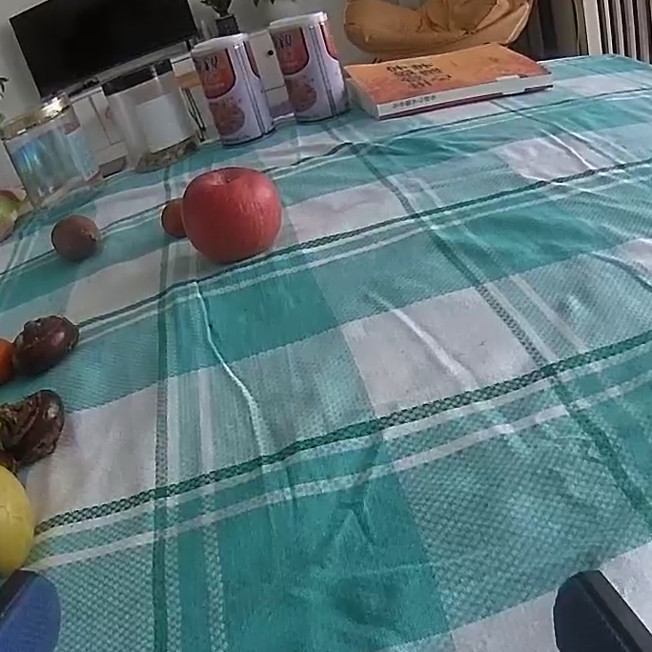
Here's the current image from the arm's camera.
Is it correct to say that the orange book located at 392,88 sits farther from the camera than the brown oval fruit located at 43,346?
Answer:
yes
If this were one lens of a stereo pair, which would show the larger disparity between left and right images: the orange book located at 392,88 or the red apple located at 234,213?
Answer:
the red apple
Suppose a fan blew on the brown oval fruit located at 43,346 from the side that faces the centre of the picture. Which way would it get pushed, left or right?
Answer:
left
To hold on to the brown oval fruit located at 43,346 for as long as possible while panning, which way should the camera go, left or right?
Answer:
left
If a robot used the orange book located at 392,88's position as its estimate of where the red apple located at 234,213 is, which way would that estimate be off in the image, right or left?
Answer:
right
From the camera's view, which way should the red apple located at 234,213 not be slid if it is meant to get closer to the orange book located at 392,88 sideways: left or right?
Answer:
left
